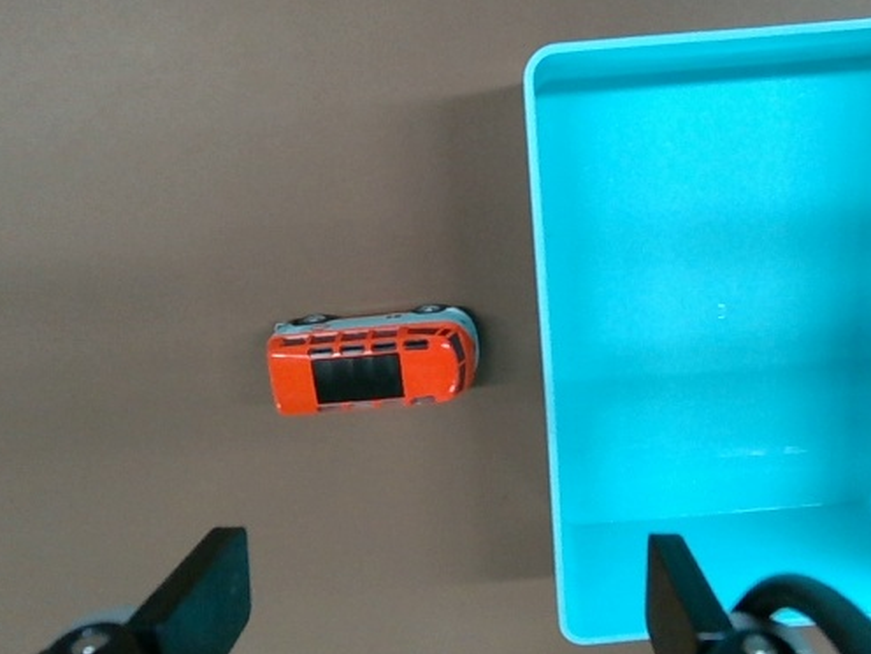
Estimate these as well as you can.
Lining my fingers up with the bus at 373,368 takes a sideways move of 58 mm left.
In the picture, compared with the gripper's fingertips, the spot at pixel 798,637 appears lower.
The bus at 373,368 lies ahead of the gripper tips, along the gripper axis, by 225 mm.
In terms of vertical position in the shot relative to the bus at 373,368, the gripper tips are further down.
